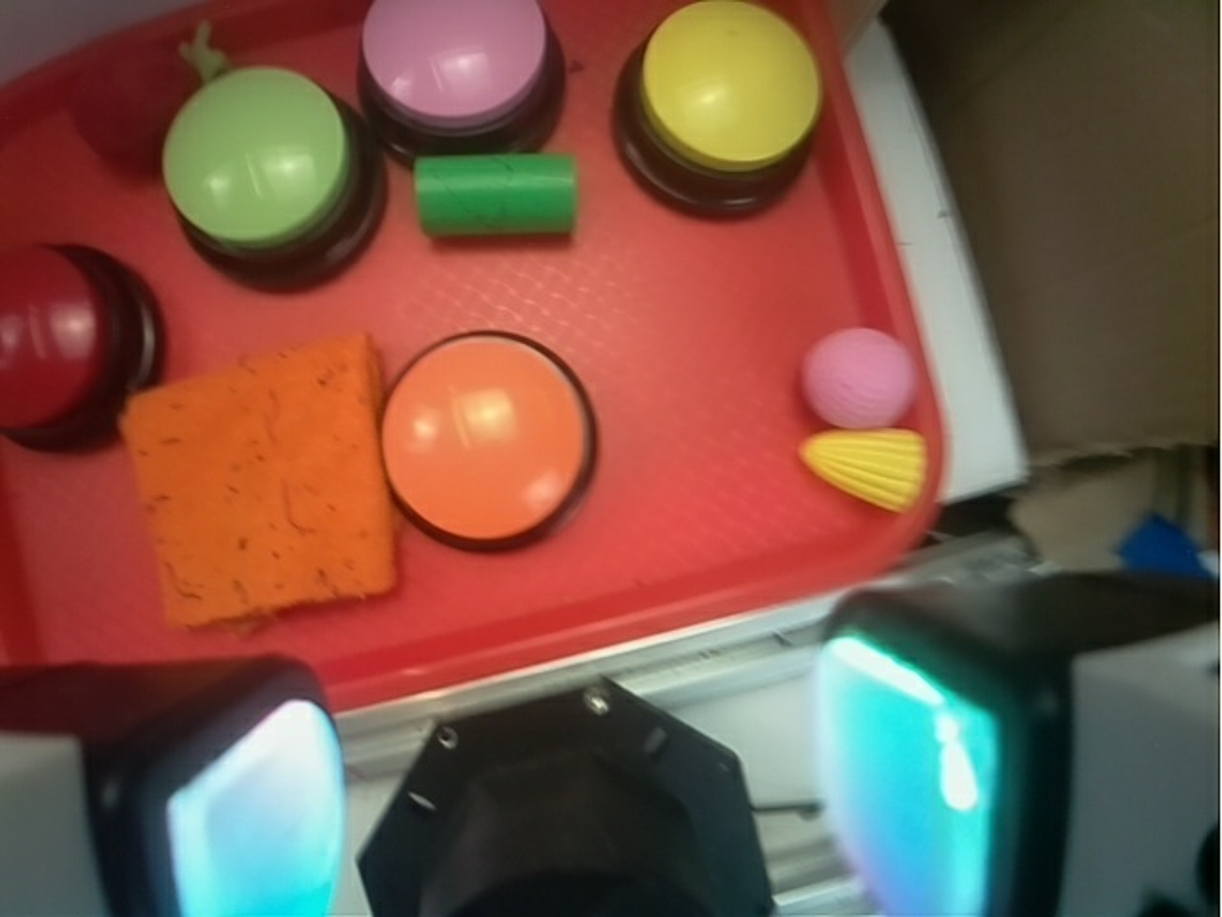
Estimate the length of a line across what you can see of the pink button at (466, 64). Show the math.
Physical span ≈ 6.5 cm
Endpoints: (367, 64), (541, 64)
Apparent span = 541 - 367 = 174 px
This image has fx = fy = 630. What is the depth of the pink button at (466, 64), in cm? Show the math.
Distance = focal length × physical span / apparent span = 630 × 6.5 / 174 = 23.5 cm
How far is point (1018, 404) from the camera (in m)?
0.279
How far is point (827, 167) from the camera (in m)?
0.264
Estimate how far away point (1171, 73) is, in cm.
18.1
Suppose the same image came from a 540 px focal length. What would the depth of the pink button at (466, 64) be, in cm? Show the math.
Distance = focal length × physical span / apparent span = 540 × 6.5 / 174 = 20.2 cm
